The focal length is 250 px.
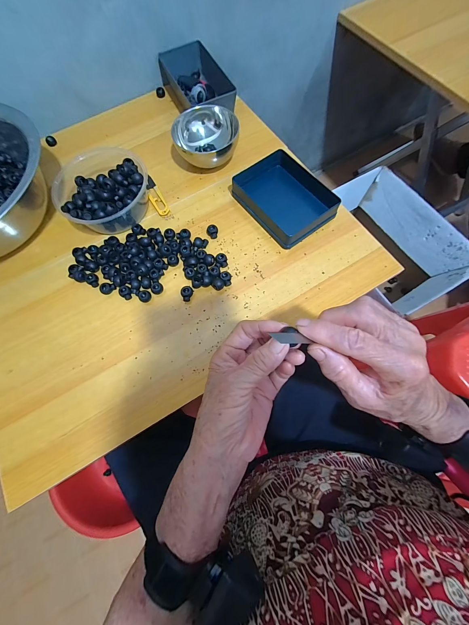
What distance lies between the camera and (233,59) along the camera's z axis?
55.2cm

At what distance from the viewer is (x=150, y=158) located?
1.505 ft

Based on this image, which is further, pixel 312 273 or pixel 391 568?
pixel 312 273

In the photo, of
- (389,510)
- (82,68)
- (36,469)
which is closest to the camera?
(389,510)

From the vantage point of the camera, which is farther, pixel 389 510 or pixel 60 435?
pixel 60 435

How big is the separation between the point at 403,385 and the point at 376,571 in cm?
14.8

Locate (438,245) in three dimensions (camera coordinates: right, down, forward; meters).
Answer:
(0.557, -0.184, 0.680)

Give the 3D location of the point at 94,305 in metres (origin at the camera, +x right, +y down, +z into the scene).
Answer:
(-0.210, -0.010, 0.372)

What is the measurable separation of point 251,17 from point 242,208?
1.400ft

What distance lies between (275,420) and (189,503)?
0.225 m

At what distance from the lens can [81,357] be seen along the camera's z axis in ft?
1.132

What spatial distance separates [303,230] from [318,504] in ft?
1.175

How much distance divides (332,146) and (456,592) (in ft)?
4.005

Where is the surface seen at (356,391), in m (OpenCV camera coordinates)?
(0.099, 0.064, 0.202)

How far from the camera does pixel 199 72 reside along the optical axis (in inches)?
20.52

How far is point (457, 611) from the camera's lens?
0.165 m

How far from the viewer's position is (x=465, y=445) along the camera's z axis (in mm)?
225

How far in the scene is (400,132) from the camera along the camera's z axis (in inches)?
44.43

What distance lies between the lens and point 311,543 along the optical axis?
0.241 m

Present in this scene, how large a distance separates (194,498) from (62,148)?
626mm

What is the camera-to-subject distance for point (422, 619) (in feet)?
0.544

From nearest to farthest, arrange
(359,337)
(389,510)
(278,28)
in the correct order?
(359,337)
(389,510)
(278,28)

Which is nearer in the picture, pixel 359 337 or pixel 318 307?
pixel 359 337
